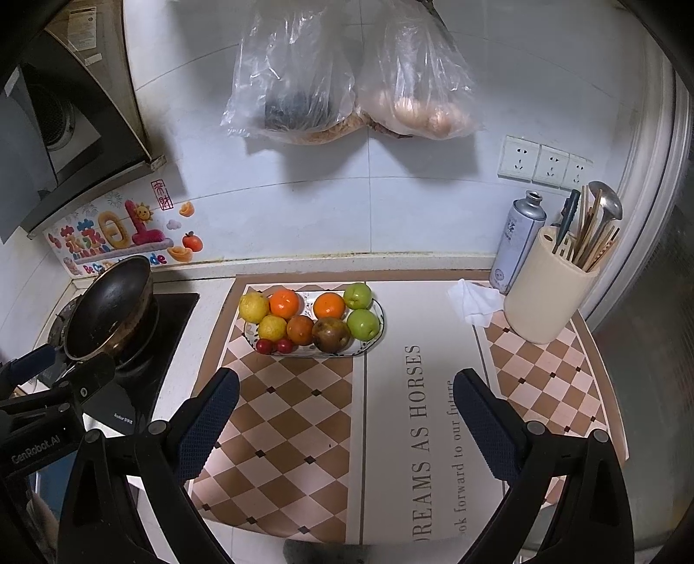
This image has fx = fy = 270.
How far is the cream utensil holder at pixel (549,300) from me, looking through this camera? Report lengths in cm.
About 38.6 centimeters
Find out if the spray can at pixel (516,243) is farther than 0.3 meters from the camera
Yes
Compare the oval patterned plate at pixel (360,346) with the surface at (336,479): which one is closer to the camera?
The surface at (336,479)
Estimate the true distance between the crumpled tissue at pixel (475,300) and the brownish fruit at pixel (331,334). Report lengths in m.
About 0.326 meters
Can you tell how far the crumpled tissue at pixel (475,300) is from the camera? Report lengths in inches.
About 21.1 inches
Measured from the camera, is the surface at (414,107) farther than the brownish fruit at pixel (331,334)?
No
